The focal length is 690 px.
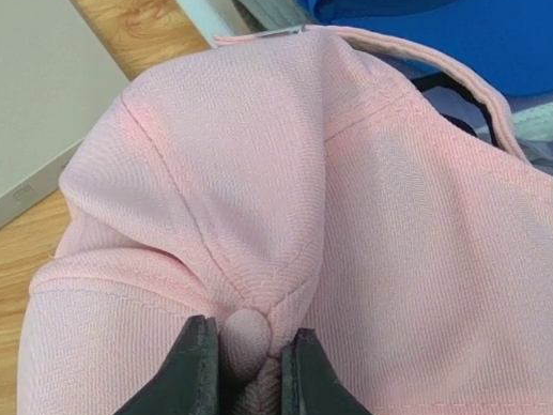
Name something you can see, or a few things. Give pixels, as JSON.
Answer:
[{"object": "pink baseball cap", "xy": [341, 236]}]

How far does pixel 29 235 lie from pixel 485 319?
0.37 metres

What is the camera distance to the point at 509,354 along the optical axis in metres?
0.15

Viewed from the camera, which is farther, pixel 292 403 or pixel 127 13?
pixel 127 13

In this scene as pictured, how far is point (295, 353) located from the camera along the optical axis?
0.12 metres

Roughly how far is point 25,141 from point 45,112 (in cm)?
2.4

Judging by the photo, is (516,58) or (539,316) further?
(516,58)

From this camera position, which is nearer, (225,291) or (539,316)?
(225,291)

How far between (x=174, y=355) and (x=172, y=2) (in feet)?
1.38

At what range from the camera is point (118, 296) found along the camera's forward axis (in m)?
0.13

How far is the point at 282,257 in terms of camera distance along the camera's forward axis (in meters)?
0.13

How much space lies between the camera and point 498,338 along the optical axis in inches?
6.11

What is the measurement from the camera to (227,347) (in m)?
0.12

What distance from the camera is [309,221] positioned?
136 mm

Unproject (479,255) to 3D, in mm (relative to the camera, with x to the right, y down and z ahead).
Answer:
(47, 11, 160)

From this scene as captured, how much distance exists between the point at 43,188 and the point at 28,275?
2.30 inches

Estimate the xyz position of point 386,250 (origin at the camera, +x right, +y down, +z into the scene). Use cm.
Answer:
(2.5, 1.0, 15.5)

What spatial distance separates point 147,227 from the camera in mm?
138
